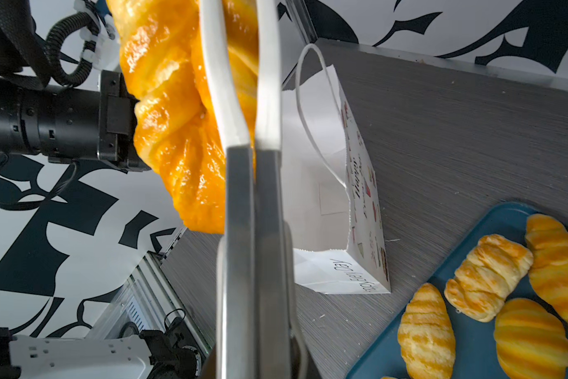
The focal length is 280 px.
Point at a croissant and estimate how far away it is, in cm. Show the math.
Location: (496, 266)
Edge pixels: (462, 312), (512, 242)
Size in the image = √((512 − 462)² + (312 − 242)²) = 86 px
Actual size ≈ 11.0 cm
Distance = focal length × actual size ÷ size in the image = 280 × 11.0 ÷ 86 = 35.8 cm
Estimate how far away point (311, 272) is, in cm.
33.7
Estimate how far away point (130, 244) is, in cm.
73.2
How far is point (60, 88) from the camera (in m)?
0.221
